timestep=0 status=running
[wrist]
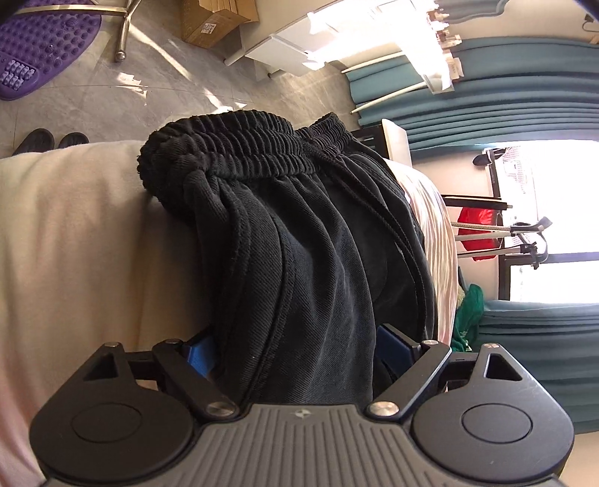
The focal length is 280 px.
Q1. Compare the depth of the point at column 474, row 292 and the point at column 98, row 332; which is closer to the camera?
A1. point at column 98, row 332

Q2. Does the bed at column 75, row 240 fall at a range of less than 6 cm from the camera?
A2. No.

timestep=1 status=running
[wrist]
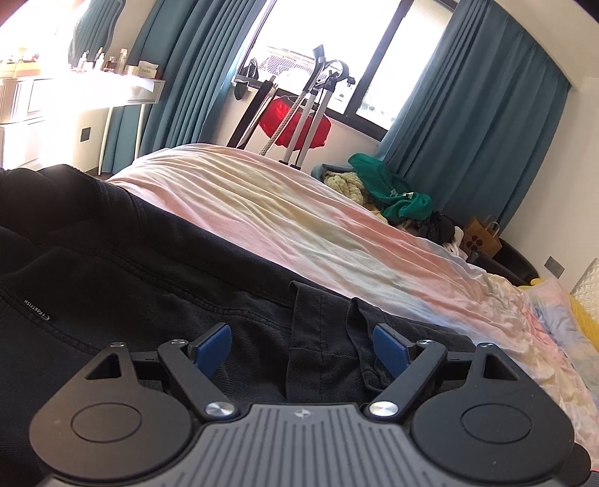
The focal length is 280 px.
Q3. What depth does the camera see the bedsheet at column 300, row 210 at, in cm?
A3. 57.4

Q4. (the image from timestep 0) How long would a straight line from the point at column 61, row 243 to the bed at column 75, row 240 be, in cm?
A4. 0.9

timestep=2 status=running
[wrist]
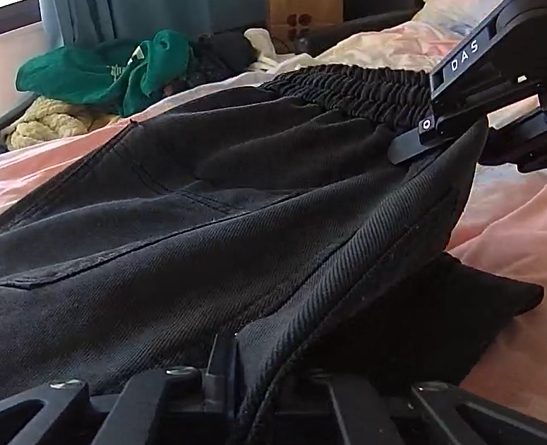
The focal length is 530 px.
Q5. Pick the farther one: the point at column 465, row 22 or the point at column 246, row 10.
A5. point at column 246, row 10

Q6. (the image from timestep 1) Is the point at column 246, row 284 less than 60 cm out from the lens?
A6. Yes.

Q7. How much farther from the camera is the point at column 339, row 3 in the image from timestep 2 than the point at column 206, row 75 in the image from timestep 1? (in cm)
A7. 40.9

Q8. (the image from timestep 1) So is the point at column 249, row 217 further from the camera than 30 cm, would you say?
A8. Yes.

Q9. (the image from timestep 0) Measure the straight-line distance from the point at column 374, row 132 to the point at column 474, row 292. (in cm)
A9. 127.2

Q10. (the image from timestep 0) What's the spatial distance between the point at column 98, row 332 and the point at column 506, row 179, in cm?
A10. 243.5

